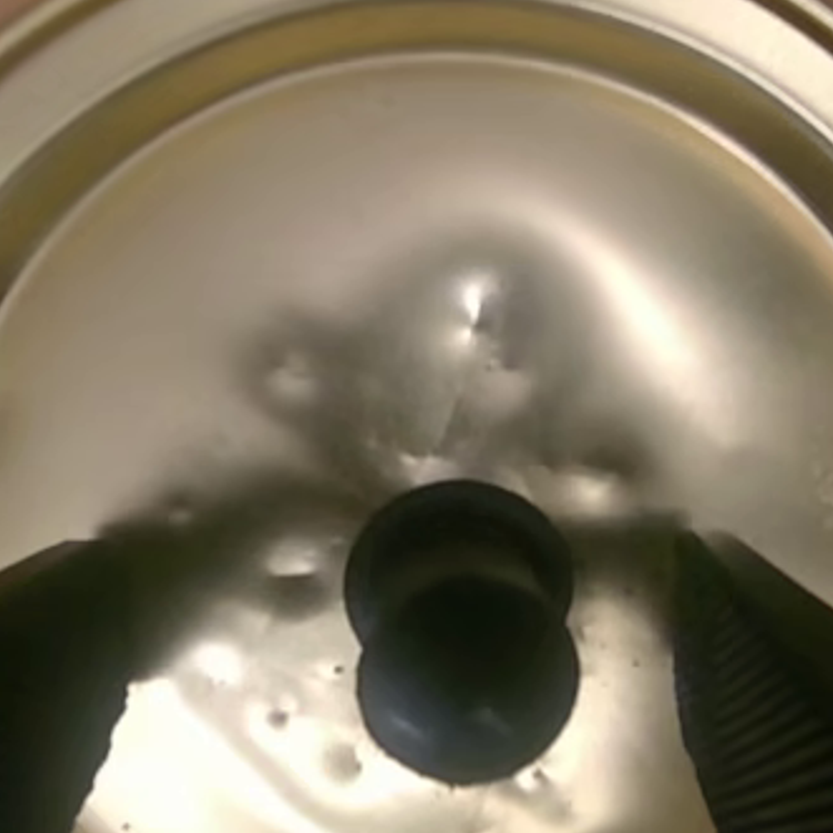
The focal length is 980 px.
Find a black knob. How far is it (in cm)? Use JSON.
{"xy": [461, 627], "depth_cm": 9.8}
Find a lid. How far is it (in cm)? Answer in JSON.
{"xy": [444, 222], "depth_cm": 12.2}
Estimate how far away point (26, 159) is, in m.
0.11
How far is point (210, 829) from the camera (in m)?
0.13
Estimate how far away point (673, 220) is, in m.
0.13
